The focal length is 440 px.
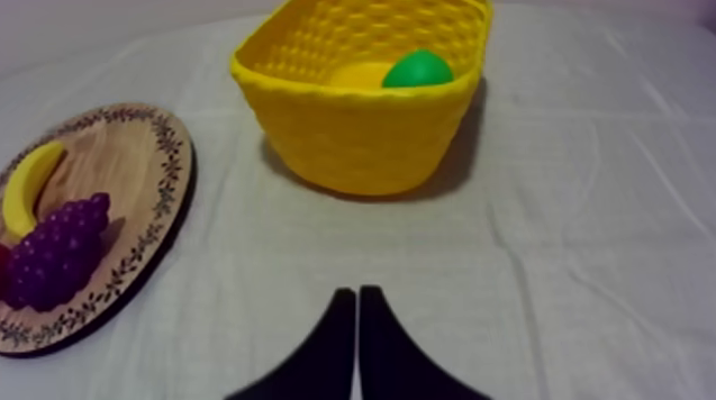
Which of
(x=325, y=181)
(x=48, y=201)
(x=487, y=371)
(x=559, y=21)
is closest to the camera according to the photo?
(x=487, y=371)

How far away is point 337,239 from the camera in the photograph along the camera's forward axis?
31.9 cm

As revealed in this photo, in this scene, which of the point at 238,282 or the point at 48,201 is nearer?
the point at 238,282

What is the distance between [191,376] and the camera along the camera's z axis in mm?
251

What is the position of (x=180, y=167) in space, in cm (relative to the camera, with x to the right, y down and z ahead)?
(-15.7, -2.8, 36.3)

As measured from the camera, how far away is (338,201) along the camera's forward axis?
1.126ft

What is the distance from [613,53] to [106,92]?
2.218ft

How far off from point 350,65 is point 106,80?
0.353m

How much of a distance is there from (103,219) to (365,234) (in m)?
0.211

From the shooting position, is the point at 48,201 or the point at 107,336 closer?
the point at 107,336

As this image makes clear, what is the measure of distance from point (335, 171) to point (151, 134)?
217 millimetres

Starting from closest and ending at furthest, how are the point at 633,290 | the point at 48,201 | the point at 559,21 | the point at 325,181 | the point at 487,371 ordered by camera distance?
the point at 487,371, the point at 633,290, the point at 325,181, the point at 48,201, the point at 559,21

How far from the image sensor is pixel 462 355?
252 millimetres

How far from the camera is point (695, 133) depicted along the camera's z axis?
1.235 feet

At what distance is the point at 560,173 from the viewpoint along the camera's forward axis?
0.349 m

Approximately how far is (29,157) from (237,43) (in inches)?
12.00

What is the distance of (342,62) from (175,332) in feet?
1.047

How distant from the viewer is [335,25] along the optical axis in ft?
1.415

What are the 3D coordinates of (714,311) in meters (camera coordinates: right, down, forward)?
(0.270, 0.086, 0.242)

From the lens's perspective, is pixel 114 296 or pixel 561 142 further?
pixel 561 142

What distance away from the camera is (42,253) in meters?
0.267

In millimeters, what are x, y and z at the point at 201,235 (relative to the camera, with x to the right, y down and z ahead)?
(-124, 28, 330)

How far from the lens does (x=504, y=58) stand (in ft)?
1.562
